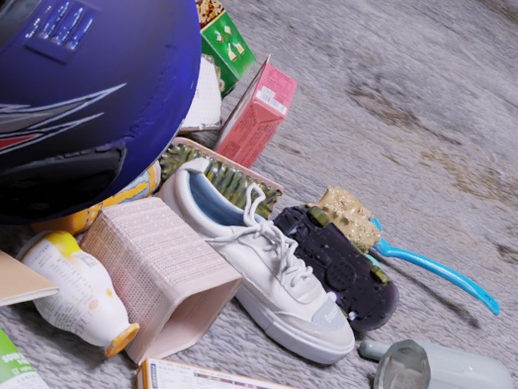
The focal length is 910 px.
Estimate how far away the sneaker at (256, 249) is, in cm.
86.6
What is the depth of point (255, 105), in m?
0.989
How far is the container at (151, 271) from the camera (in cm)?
76.1
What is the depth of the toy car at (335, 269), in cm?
93.6
